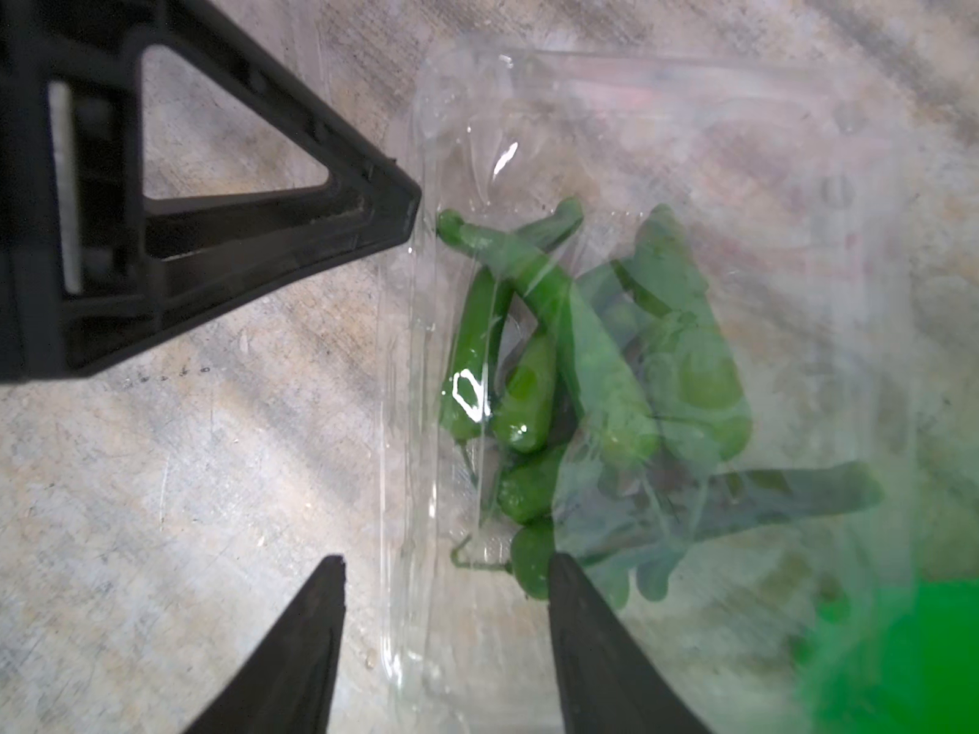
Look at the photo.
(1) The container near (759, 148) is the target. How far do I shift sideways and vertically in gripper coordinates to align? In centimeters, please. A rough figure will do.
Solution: 14 centimeters right, 8 centimeters up
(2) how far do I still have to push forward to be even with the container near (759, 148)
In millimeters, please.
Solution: 137 millimeters
